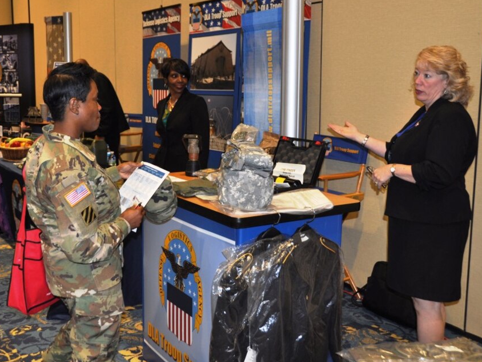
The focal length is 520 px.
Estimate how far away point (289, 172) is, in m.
2.65
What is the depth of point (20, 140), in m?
4.64
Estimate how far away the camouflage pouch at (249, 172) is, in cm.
200.6
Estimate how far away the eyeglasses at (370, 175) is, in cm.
239.5
